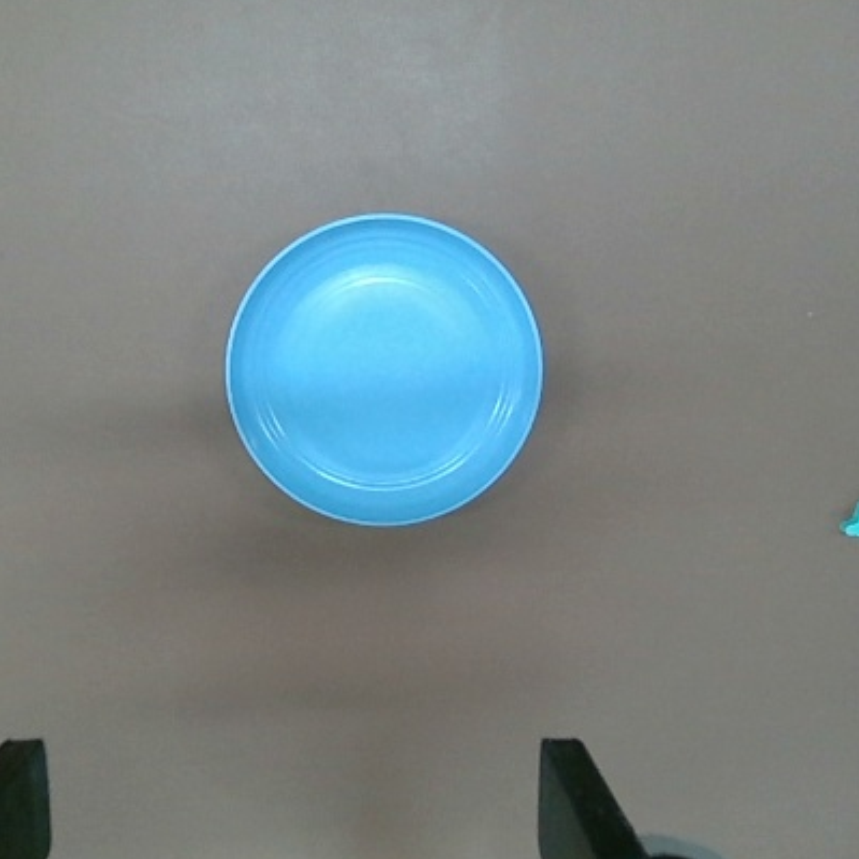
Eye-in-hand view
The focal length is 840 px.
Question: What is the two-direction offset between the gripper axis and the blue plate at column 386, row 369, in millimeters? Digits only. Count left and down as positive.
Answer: [-34, -76]

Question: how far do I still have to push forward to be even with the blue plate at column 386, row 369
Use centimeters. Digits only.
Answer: 38.1

